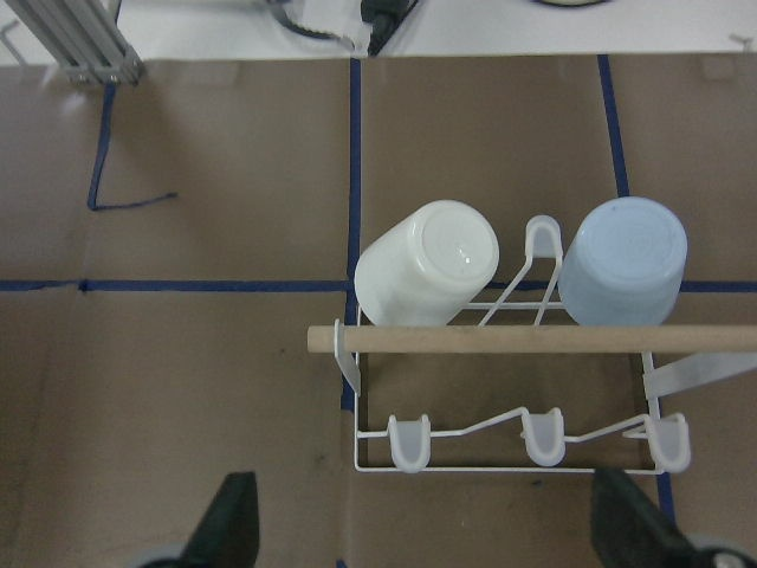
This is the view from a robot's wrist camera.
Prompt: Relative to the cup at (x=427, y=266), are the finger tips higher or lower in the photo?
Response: lower

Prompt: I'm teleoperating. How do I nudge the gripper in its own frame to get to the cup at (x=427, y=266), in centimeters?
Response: 1.3 cm to the right, 5.1 cm up, 14.8 cm forward

